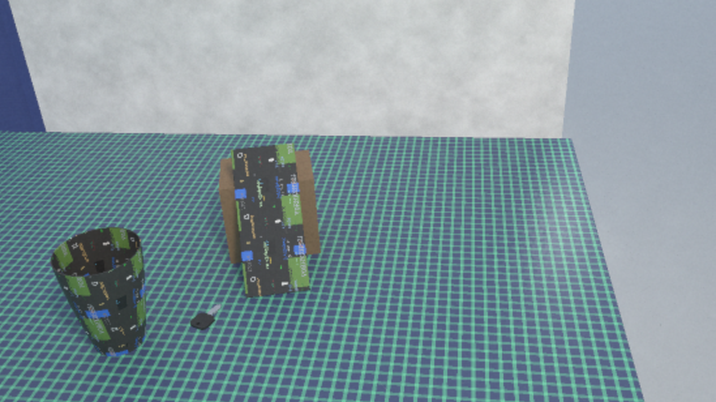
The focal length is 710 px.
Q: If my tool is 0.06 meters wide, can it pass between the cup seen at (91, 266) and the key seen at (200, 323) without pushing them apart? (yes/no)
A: No
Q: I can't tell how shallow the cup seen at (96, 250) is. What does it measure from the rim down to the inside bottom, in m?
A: 0.10
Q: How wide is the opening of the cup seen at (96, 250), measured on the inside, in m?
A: 0.08
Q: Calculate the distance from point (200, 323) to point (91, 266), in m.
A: 0.12
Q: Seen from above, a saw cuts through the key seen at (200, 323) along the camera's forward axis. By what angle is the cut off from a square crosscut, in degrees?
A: 60
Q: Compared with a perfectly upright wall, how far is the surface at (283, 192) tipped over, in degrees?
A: 34
